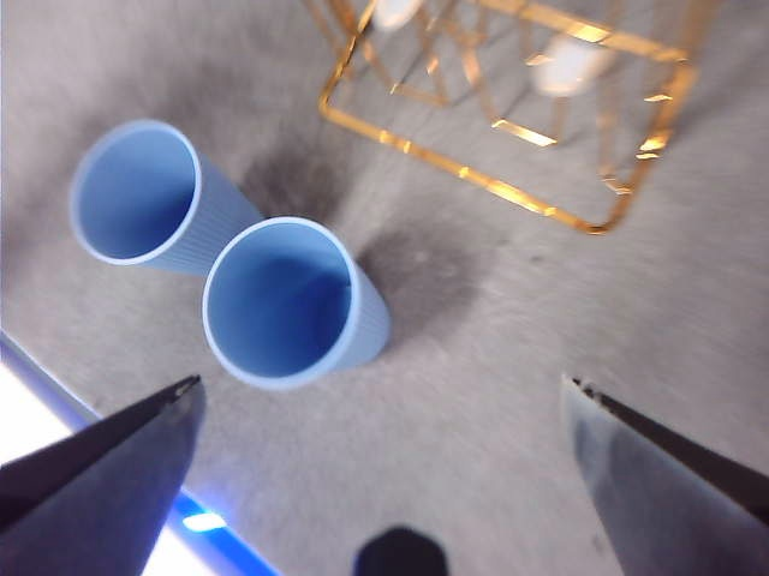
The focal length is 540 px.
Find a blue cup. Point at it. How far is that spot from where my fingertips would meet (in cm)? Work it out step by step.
Where the fingertips would meet: at (398, 416), depth ≈ 12.3 cm
Blue cup: at (294, 315), depth ≈ 34.8 cm
Forward = object depth − fingertip depth = 34.8 − 12.3 = 22.5 cm
Right of the fingertips ≈ -6.5 cm
Down from the fingertips ≈ -1.1 cm
Distance = √(forward² + right² + down²) = √(22.5² + (-6.5)² + (-1.1)²) = 23.4 cm
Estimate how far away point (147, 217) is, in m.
0.35
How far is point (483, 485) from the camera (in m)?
0.32
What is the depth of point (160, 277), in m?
0.41
